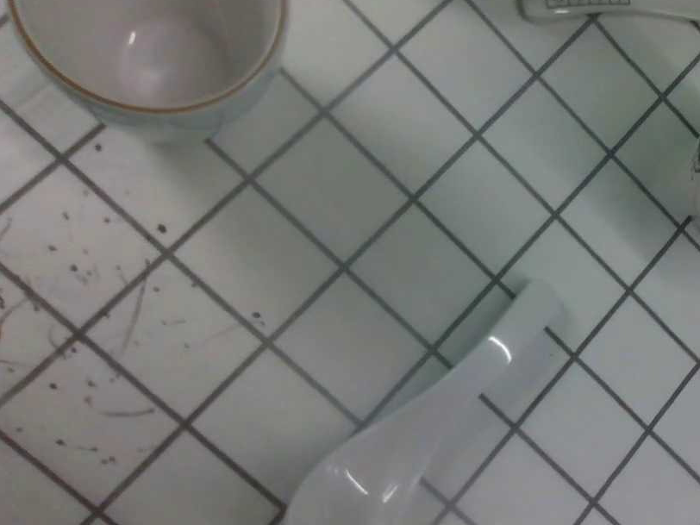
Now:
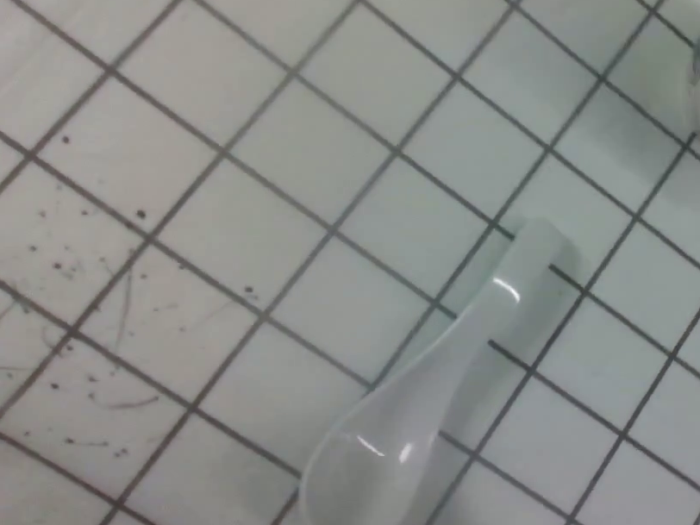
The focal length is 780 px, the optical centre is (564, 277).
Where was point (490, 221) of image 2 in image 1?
[493, 277]
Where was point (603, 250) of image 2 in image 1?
[595, 317]
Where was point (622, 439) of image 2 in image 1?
[592, 506]
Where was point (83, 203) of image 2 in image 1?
[107, 212]
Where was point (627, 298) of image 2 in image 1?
[612, 368]
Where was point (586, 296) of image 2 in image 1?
[575, 361]
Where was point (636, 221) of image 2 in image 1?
[629, 295]
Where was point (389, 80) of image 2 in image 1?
[416, 133]
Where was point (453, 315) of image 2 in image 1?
[449, 364]
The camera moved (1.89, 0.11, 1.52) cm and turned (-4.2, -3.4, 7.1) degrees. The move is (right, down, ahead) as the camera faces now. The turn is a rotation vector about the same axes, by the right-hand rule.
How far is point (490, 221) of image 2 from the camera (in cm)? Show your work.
Same point in image 1: (493, 277)
Lens distortion: small
Without the rotation = (493, 277) rotated by (4.2, 3.4, -7.1) degrees = (536, 226)
Parallax in x = 536 − 490 = 46 px
Pixels from centre = 536 − 564 = -28 px
Depth = (focal length × move right − pixels from centre × move ahead) / parallax = (780 × 1.89 − (-28) × 1.52) / 46 = (1474.2 − (-42.56)) / 46 = 1516.76 / 46 = 33.0 cm
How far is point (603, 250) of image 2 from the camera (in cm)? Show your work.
Same point in image 1: (595, 317)
Lens distortion: small
Without the rotation = (595, 317) rotated by (4.2, 3.4, -7.1) degrees = (643, 253)
Parallax in x = 643 − 603 = 40 px
Pixels from centre = 643 − 564 = 79 px
Depth = (focal length × move right − pixels from centre × move ahead) / parallax = (780 × 1.89 − 79 × 1.52) / 40 = (1474.2 − 120.08) / 40 = 1354.12 / 40 = 33.9 cm
